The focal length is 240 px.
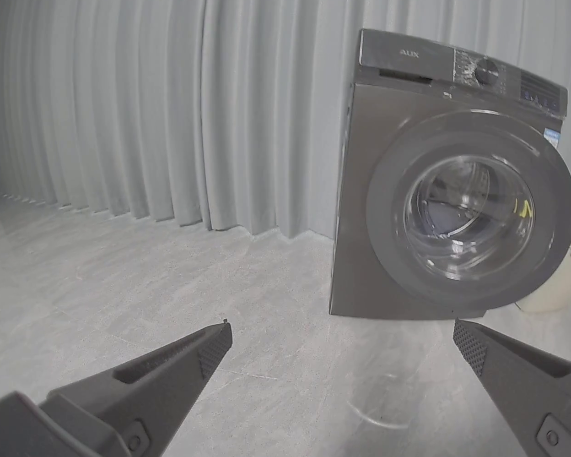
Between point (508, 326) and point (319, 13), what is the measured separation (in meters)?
1.508

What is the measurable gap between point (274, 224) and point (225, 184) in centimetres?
32.9

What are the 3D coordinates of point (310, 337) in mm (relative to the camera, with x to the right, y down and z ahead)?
(70, 352, 736)

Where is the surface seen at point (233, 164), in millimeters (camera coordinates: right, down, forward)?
(-263, -310, 1165)

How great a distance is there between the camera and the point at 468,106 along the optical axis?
38.5 cm

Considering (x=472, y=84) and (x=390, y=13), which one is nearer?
(x=472, y=84)

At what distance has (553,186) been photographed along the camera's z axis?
0.268m

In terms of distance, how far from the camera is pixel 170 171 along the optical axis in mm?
1171

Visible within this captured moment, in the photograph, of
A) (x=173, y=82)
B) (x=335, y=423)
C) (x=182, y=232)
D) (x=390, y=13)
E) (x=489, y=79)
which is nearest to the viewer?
(x=489, y=79)

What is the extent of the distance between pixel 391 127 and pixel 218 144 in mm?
856

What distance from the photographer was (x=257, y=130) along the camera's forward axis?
1.027 m

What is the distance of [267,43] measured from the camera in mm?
849

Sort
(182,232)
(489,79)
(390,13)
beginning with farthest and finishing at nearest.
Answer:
(182,232), (390,13), (489,79)

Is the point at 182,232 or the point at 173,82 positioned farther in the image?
the point at 182,232

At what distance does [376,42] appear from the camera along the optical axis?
0.378 m

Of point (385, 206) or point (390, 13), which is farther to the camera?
point (390, 13)

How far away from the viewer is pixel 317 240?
1.230m

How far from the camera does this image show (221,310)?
84.1 cm

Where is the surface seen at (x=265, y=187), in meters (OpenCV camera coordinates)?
(-0.101, -0.199, 1.182)

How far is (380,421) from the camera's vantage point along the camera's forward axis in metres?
0.478

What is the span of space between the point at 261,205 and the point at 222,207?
8.18 inches

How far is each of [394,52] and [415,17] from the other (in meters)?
0.676

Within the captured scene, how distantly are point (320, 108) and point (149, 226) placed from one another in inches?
45.31
